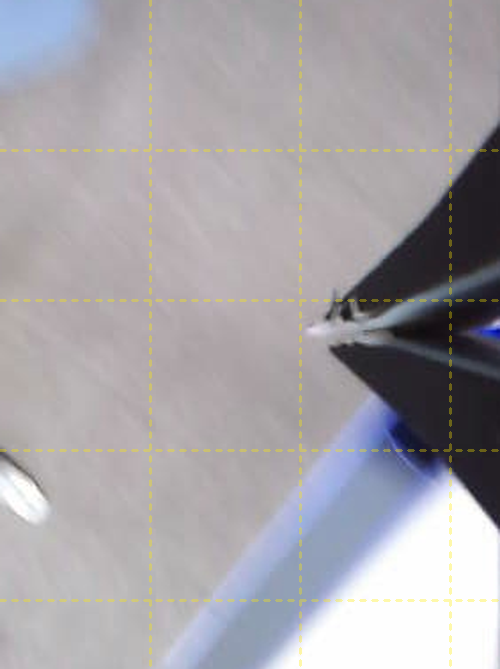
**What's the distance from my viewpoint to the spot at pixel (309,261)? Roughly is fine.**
It's roughly 35 cm from the lens.

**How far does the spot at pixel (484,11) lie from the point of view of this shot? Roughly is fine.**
30 cm, roughly.

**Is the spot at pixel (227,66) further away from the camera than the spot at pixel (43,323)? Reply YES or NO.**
NO

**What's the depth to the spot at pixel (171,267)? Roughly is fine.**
Roughly 37 cm from the viewpoint.

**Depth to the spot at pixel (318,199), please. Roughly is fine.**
Approximately 34 cm.

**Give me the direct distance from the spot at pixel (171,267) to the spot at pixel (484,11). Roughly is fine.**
I get 16 cm.

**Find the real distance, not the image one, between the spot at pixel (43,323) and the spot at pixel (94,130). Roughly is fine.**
I get 10 cm.

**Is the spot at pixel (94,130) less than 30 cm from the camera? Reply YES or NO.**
NO

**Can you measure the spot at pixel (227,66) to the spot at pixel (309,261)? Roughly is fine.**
I get 9 cm.

